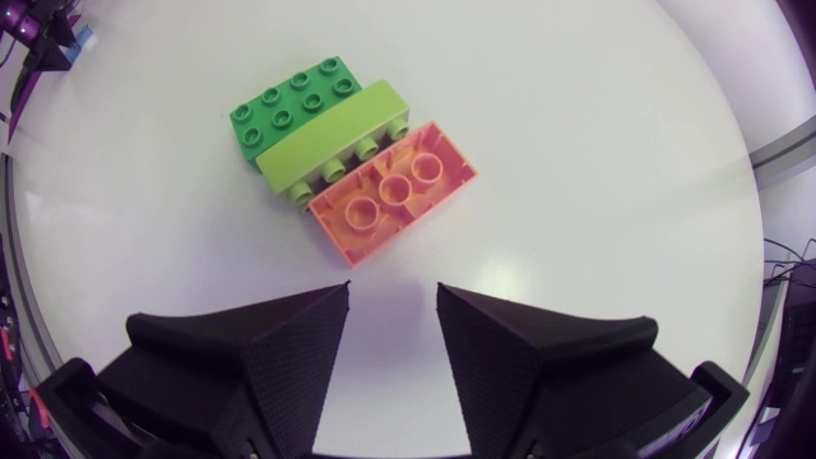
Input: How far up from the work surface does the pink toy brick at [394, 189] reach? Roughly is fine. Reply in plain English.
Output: I'd say 1 in.
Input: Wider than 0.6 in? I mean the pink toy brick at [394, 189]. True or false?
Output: true
